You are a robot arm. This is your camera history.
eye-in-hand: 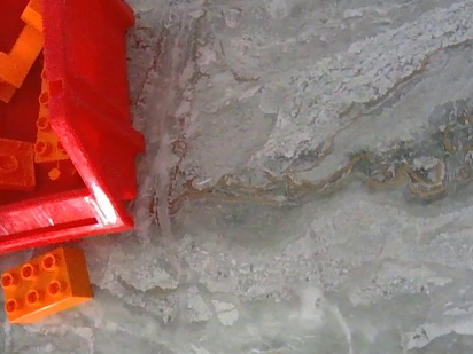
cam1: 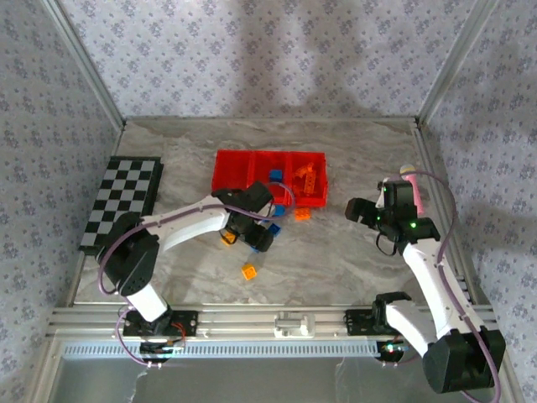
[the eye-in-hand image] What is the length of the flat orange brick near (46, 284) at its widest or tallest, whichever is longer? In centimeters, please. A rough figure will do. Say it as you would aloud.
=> five centimetres
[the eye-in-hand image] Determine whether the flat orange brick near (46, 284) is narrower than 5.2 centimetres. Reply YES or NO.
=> YES
